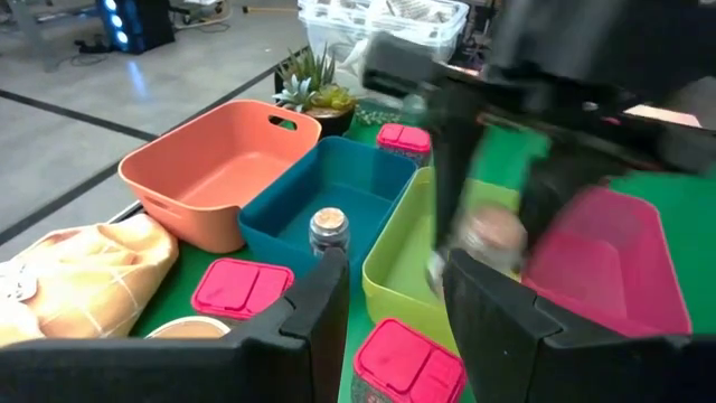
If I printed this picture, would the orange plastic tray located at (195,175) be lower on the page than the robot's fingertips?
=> No
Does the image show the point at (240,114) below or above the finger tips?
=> Above
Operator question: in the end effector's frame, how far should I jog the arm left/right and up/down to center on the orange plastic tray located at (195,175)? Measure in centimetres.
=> Left by 22.7 cm, down by 6.8 cm
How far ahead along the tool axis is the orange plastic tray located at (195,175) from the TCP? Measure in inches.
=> ~14.1 in
